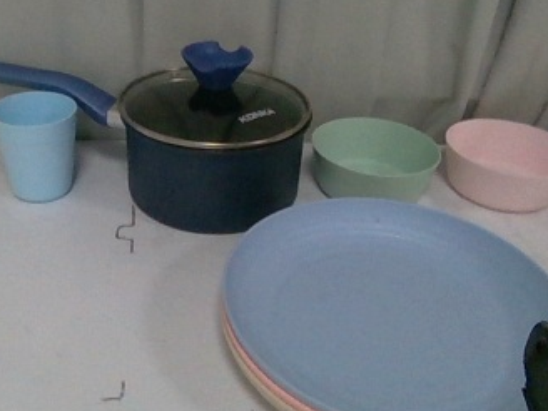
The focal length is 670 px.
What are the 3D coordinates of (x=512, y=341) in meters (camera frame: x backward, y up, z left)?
(-0.469, -0.090, -0.155)

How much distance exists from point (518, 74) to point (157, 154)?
0.39 m

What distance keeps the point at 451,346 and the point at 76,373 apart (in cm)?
25.0

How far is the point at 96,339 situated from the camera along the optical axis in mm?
452

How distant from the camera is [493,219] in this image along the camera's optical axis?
0.64m

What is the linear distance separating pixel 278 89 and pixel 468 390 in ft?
0.99

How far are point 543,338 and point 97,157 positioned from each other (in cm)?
60.8

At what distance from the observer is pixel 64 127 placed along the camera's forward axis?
55.5 centimetres

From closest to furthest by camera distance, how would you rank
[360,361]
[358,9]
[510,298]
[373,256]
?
[360,361], [510,298], [373,256], [358,9]

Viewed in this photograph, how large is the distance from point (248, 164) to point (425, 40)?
256 mm

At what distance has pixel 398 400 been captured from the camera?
16.77 inches

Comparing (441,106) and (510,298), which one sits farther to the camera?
(441,106)

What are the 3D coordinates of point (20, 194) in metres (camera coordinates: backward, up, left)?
(-0.584, 0.010, 0.231)

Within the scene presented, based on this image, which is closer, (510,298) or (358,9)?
(510,298)

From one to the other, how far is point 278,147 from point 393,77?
0.21 metres

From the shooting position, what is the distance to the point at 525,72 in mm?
704

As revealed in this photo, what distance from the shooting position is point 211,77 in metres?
0.55

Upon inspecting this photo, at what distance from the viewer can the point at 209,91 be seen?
0.57 meters

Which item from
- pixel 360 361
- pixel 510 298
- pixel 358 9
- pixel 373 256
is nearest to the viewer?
pixel 360 361

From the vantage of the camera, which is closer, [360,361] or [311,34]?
[360,361]

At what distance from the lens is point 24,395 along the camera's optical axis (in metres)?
0.41

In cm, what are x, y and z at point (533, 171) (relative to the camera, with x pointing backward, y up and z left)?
(-69.8, 3.4, -25.3)

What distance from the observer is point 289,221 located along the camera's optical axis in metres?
0.52
